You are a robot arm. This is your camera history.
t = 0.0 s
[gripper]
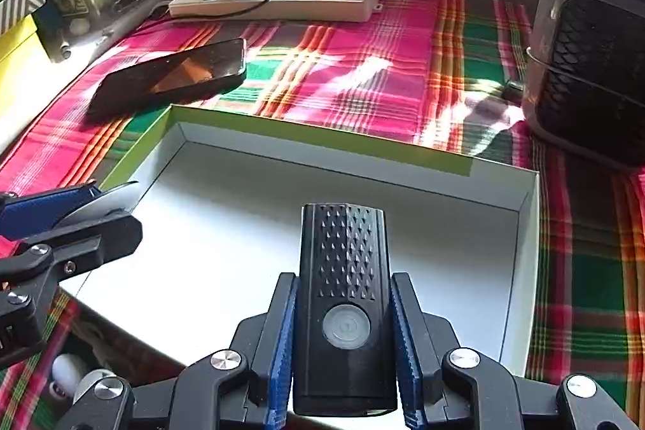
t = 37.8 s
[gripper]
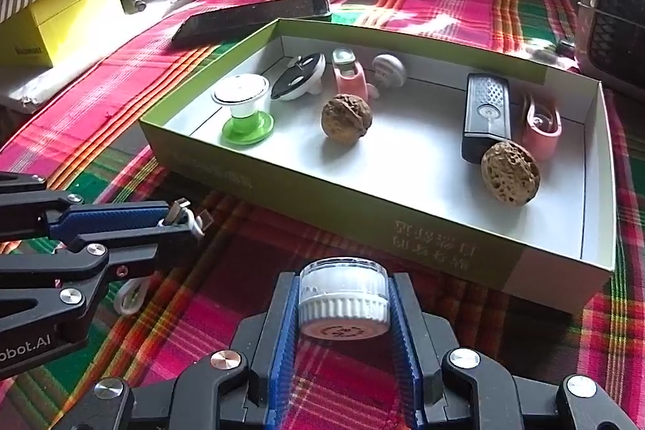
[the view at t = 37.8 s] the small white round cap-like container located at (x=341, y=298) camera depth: 10.3 centimetres.
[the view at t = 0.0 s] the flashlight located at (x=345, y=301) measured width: 2.6 centimetres.
